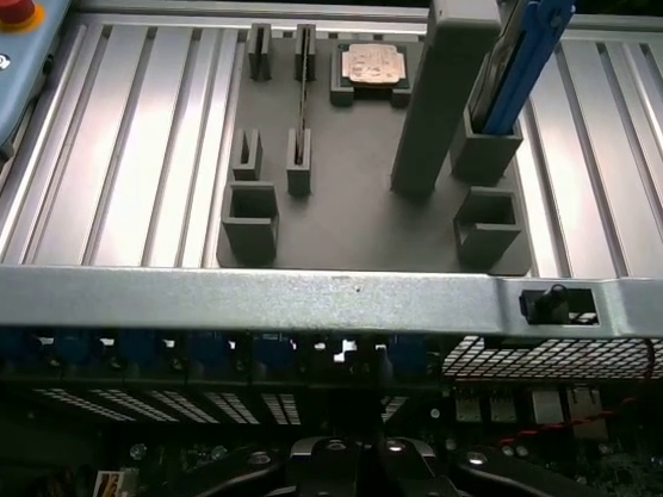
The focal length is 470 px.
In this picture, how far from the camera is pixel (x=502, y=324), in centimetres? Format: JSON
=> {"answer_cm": 11.8}
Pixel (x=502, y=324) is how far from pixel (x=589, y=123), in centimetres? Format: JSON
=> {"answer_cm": 33.2}
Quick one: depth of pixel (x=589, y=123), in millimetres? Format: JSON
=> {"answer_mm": 379}
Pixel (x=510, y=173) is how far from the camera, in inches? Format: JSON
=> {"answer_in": 13.8}
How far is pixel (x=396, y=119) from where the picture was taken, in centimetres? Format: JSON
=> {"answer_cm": 36.9}
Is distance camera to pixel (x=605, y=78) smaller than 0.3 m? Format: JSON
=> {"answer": false}
